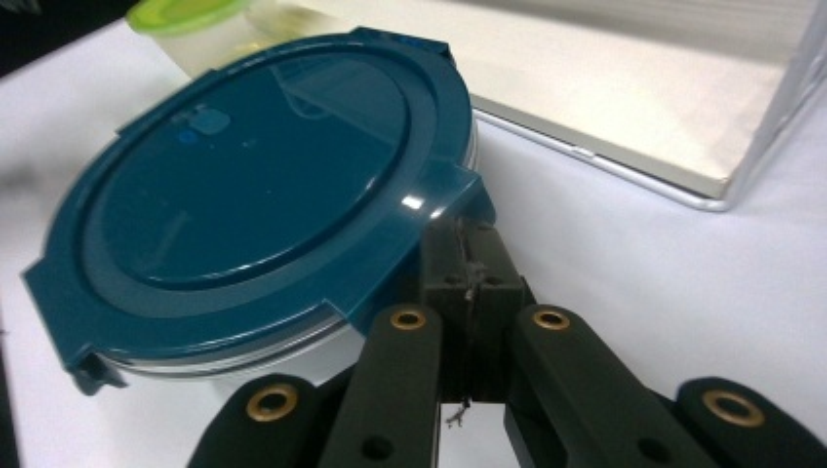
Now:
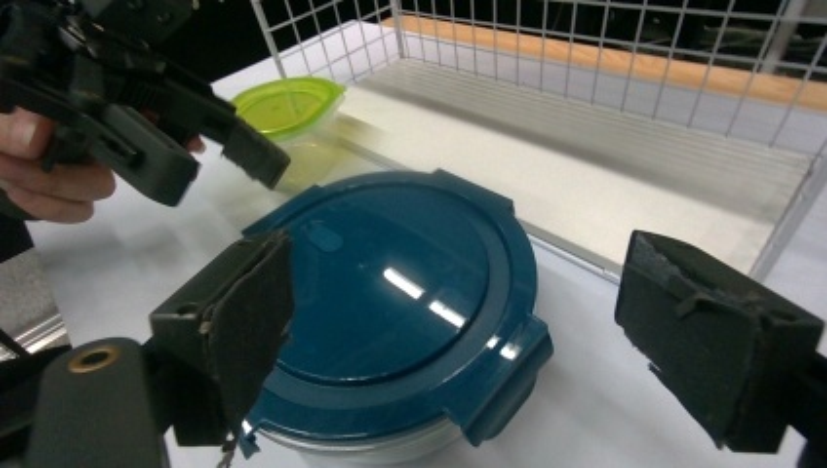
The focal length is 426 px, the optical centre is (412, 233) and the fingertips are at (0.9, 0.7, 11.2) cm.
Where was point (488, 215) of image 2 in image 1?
[415, 65]
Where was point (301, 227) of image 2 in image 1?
[183, 115]
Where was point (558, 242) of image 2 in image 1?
[521, 118]
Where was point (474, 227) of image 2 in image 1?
[396, 80]
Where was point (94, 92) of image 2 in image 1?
out of view
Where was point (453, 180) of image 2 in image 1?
[375, 34]
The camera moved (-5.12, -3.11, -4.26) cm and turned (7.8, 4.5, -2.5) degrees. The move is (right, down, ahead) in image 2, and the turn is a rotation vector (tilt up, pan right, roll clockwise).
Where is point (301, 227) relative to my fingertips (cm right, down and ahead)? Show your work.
Same point in image 1: (183, 115)
Lens distortion: small
Without the rotation = (183, 115) rotated by (-7.8, -4.5, 2.5) degrees = (150, 161)
Shift in x = 150 − 301 = -151 px
Pixels from centre = 150 − 412 = -262 px
Depth = (focal length × move right − pixels from centre × move ahead) ÷ shift = (426 × (-5.12) − (-262) × (-4.26)) ÷ (-151) = (-2181.12 − 1116.12) ÷ (-151) = -3297.24 ÷ (-151) = 21.8 cm
Right of the camera = (x − centre x) × depth ÷ focal length = (301 − 412) × 21.8 ÷ 426 = -5.7 cm
Down from the camera = (y − centre y) × depth ÷ focal length = (227 − 233) × 21.8 ÷ 426 = -0.3 cm
Offset = (right, down, depth) − fingertips = (-5.7, -0.3, 21.8) − (0.9, 0.7, 11.2) = (-6.6, -1.0, 10.6) cm
Would closing now pinch that exact spot? no
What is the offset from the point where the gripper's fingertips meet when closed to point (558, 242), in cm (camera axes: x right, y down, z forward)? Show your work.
Same point in image 1: (521, 118)
Lens distortion: small
Without the rotation = (521, 118) rotated by (-7.8, -4.5, 2.5) degrees = (487, 184)
Shift in x = 487 − 558 = -71 px
Pixels from centre = 487 − 412 = 75 px
Depth = (focal length × move right − pixels from centre × move ahead) ÷ shift = (426 × (-5.12) − 75 × (-4.26)) ÷ (-71) = (-2181.12 − (-319.5)) ÷ (-71) = -1861.62 ÷ (-71) = 26.2 cm
Right of the camera = (x − centre x) × depth ÷ focal length = (558 − 412) × 26.2 ÷ 426 = 9.0 cm
Down from the camera = (y − centre y) × depth ÷ focal length = (242 − 233) × 26.2 ÷ 426 = 0.6 cm
Offset = (right, down, depth) − fingertips = (9.0, 0.6, 26.2) − (0.9, 0.7, 11.2) = (8.1, -0.1, 15.0) cm
Would closing now pinch that exact spot? no
